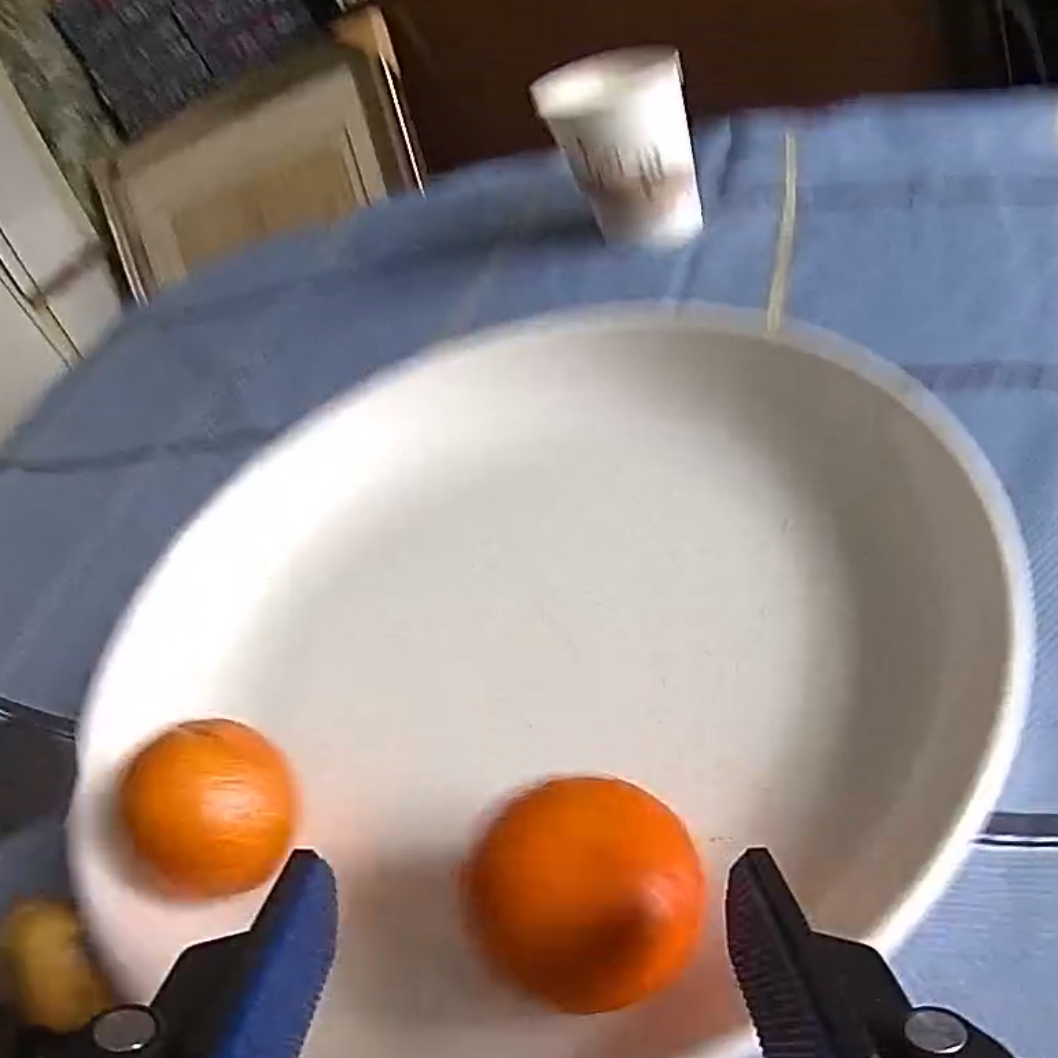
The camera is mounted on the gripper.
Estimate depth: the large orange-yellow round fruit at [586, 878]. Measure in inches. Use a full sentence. The camera sees the large orange-yellow round fruit at [586, 878] at a depth of 5.5 inches.
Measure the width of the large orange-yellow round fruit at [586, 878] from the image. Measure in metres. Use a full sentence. A gripper closing on the large orange-yellow round fruit at [586, 878] needs an opening of about 0.043 metres.
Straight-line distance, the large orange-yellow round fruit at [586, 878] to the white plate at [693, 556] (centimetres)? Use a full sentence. The actual distance between the large orange-yellow round fruit at [586, 878] and the white plate at [693, 556] is close to 12.2 centimetres.
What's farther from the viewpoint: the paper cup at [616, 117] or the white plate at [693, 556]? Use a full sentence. Seen from the camera, of the paper cup at [616, 117] and the white plate at [693, 556] the further one is the paper cup.
